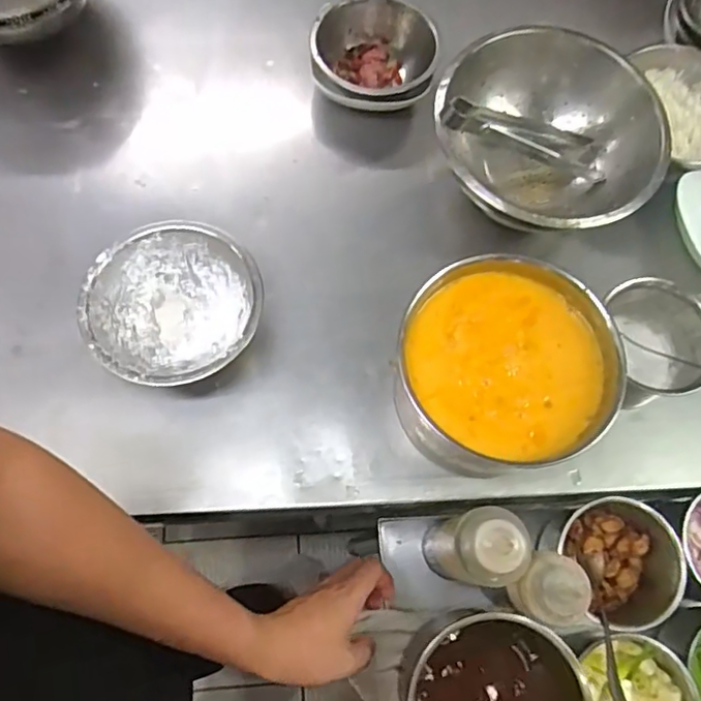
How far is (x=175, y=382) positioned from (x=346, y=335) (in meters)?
0.190

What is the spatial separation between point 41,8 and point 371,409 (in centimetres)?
59.4

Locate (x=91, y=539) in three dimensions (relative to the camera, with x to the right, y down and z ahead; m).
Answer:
(-0.165, 0.120, 0.385)

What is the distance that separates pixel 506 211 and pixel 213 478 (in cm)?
39.3

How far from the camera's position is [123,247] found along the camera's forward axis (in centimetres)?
61.7

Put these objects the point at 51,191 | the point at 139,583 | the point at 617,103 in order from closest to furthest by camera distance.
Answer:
1. the point at 139,583
2. the point at 617,103
3. the point at 51,191

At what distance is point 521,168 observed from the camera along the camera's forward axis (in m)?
0.690

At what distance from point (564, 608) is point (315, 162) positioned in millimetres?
537

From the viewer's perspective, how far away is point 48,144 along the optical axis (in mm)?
736

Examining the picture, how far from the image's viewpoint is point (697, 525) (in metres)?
0.624

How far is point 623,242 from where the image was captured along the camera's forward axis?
727 mm

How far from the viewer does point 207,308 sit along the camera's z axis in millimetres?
652

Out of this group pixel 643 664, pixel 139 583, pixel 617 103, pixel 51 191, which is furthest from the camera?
pixel 51 191

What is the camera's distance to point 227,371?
0.641 m

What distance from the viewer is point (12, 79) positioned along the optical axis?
758 millimetres

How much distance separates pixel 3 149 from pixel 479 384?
2.037 feet

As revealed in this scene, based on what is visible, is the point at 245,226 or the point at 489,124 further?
the point at 245,226

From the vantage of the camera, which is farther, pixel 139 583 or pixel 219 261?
pixel 219 261

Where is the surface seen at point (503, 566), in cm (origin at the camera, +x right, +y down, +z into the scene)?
(12.0, 16.9, 47.5)

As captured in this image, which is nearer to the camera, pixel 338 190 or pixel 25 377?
pixel 25 377

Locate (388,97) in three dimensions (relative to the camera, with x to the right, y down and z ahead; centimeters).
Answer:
(4.4, -29.4, 70.4)

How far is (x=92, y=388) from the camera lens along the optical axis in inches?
25.35

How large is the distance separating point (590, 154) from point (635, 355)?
24.3 centimetres
